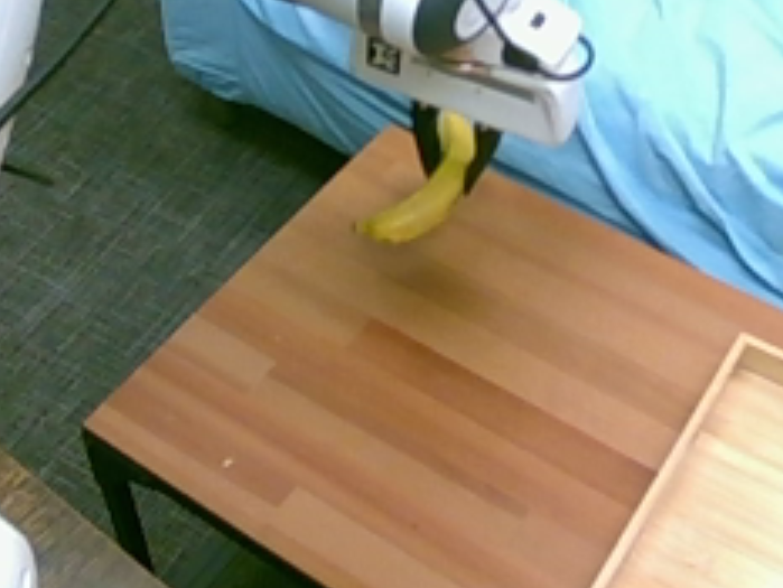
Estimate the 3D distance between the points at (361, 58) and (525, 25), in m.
0.17
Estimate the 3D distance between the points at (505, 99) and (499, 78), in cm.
1.8
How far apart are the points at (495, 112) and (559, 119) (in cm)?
6.0
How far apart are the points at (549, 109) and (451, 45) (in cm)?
16.3
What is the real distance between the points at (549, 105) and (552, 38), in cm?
5.9
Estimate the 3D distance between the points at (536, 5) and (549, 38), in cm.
3.4
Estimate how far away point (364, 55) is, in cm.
114.5
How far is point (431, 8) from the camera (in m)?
0.92
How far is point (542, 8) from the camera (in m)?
1.06
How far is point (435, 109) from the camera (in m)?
1.16
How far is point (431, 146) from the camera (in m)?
1.19
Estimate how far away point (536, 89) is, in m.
1.08
